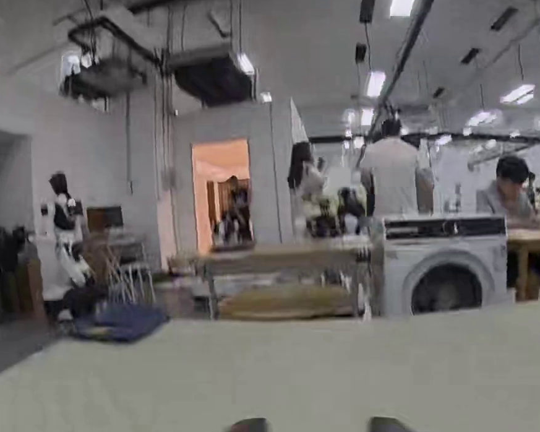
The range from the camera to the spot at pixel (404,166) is 299 cm.
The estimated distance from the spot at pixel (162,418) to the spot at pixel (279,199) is 610 cm.
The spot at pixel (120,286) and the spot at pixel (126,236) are 133 cm apart.
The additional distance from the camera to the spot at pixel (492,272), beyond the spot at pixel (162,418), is 86 cm.
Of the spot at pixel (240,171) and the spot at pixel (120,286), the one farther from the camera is the spot at pixel (240,171).
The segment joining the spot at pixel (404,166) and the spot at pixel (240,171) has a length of 437 cm.
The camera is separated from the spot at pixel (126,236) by 544 cm.
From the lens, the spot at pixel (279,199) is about 655 cm away.
